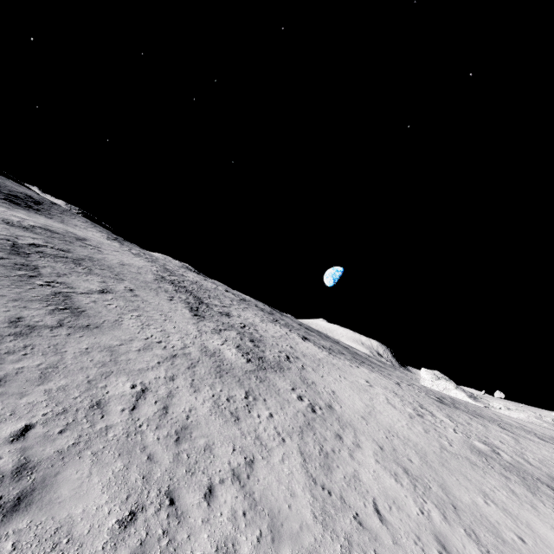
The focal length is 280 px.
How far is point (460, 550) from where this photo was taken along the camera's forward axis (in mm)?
8898

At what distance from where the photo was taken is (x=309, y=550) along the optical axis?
7.18 metres

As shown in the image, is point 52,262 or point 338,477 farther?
point 52,262

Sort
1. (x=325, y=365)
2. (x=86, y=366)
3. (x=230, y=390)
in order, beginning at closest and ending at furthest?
(x=86, y=366), (x=230, y=390), (x=325, y=365)

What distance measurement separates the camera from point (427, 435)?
56.5ft

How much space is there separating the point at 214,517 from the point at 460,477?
41.4 ft

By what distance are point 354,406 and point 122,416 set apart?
14.0 metres

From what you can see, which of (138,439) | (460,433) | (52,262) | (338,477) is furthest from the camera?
(52,262)

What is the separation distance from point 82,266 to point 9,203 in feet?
134

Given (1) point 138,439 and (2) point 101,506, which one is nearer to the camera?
(2) point 101,506

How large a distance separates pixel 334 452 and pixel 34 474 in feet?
33.5

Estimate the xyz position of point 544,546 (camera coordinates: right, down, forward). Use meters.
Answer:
(9.97, 10.03, 10.30)

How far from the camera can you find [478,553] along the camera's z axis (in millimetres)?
8992

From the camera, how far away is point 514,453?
18.8m

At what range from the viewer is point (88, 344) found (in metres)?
12.7

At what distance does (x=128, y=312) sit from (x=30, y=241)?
1538cm

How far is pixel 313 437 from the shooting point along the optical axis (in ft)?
40.8

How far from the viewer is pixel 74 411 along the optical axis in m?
8.68

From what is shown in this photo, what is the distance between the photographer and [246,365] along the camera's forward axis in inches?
712

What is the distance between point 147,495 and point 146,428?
95.4 inches

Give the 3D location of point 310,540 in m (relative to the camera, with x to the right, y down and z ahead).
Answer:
(0.90, 7.09, 7.45)

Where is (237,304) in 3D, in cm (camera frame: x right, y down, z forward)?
(-711, 492, 5003)

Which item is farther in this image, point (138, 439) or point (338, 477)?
point (338, 477)
